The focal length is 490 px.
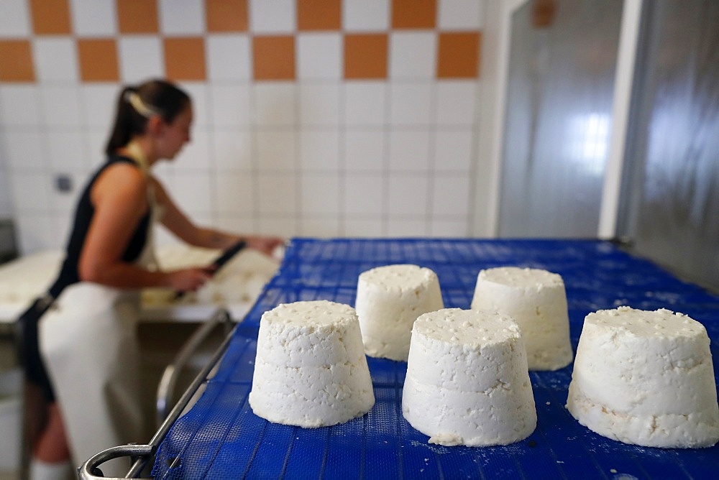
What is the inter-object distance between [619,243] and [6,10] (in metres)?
2.45

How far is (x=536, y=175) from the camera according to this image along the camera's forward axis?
1.63m

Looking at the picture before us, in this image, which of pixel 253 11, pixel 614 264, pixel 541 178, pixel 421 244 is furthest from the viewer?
pixel 253 11

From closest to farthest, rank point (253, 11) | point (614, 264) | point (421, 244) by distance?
point (614, 264)
point (421, 244)
point (253, 11)

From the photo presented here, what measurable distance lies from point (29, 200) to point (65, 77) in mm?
566

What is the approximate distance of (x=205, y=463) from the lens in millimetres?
491

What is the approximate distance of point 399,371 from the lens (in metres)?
0.70

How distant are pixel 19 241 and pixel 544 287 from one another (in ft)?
7.72

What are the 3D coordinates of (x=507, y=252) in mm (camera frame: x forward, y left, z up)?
(1202, -360, -31)

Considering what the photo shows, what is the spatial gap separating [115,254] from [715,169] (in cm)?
148

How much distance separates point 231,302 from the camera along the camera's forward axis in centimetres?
162

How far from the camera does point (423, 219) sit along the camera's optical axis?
2166 millimetres

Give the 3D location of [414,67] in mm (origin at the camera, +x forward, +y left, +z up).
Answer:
(2020, -225, 704)

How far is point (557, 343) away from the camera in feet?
2.28

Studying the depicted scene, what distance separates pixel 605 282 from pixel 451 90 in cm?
128

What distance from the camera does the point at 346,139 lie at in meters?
2.10

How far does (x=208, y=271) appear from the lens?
1528 millimetres

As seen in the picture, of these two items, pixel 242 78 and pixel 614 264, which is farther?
pixel 242 78

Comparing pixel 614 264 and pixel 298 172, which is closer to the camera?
pixel 614 264

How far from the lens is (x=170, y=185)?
216cm

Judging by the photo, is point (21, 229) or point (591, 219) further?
point (21, 229)

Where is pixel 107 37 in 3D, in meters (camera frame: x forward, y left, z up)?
(2.05, 1.05, 0.84)

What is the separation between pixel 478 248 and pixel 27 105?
201 cm
